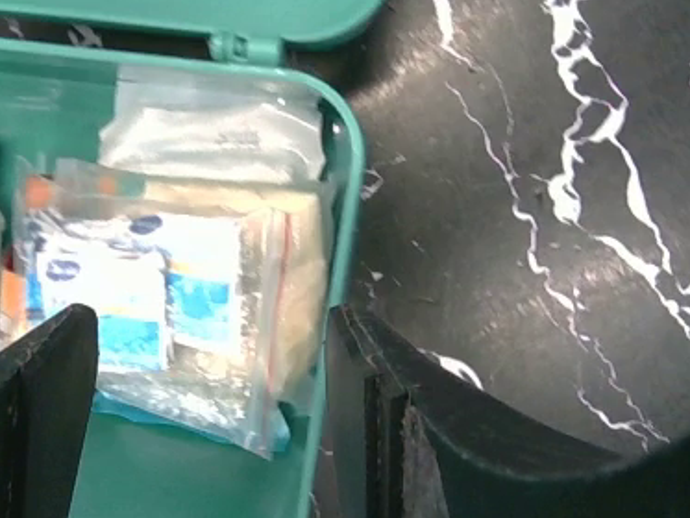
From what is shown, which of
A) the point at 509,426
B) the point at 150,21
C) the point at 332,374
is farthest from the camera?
the point at 150,21

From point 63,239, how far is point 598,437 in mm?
241

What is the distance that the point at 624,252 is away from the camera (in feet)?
1.05

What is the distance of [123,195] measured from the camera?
0.899 feet

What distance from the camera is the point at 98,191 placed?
276 millimetres

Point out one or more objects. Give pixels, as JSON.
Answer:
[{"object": "clear plastic zip bags", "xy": [165, 313]}]

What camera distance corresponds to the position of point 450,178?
321mm

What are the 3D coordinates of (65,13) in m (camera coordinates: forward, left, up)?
(0.204, 0.082, 0.073)

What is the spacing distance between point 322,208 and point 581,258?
12.0cm

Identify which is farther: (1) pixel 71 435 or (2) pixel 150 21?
(2) pixel 150 21

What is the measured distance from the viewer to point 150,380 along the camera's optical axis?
0.892 feet

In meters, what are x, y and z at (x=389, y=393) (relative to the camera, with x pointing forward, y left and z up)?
(0.097, -0.006, -0.017)

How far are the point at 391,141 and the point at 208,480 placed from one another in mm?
160

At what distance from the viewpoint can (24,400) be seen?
9.3 cm

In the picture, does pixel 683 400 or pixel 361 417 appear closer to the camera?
pixel 361 417

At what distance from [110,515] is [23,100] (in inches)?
7.74

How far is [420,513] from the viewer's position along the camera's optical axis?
8.0 centimetres

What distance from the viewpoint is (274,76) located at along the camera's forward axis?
0.20 m
